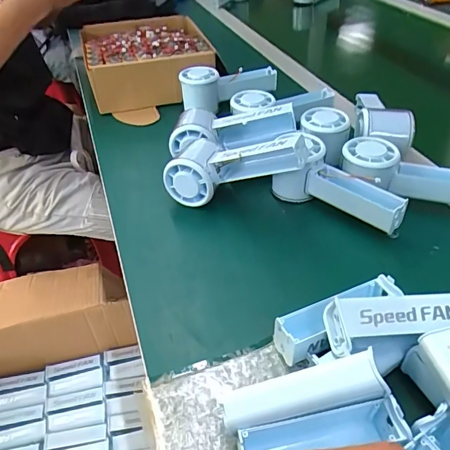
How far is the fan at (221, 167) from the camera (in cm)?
45.7
